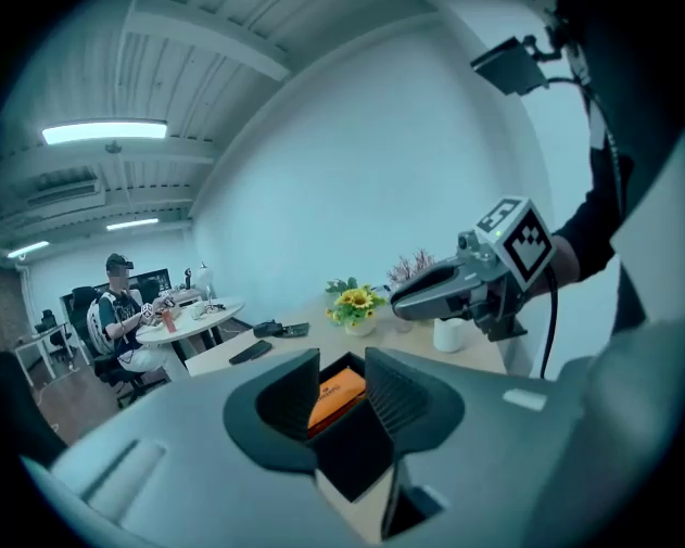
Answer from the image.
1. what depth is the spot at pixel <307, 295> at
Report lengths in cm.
151.5 cm
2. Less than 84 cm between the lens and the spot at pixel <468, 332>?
yes
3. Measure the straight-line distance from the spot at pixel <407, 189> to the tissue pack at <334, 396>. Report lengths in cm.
102.4 cm
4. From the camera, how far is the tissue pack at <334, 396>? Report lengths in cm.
26.5 cm
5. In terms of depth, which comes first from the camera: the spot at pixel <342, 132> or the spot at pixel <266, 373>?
the spot at pixel <266, 373>
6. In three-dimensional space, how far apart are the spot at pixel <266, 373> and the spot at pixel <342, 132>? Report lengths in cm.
138.1 cm
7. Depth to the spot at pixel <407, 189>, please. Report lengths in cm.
86.4 cm
